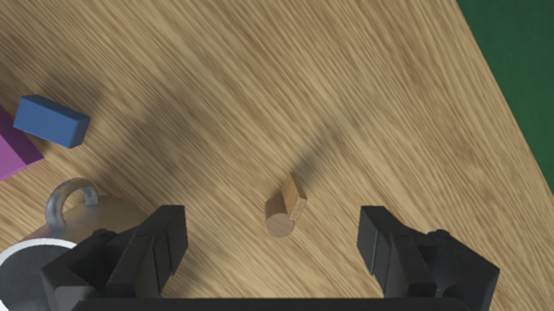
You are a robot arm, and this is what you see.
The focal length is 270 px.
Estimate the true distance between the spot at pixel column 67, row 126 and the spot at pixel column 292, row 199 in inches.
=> 7.5
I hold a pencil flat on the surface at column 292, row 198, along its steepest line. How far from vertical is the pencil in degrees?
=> 0
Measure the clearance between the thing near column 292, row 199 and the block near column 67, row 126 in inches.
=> 7.1
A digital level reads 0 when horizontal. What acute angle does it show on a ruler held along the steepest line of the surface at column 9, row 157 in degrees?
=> 0
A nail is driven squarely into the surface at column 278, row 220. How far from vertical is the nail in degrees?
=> 0
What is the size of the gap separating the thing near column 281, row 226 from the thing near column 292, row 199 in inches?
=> 0.3
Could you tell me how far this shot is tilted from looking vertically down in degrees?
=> 17
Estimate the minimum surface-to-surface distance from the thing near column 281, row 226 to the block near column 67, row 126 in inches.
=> 6.8
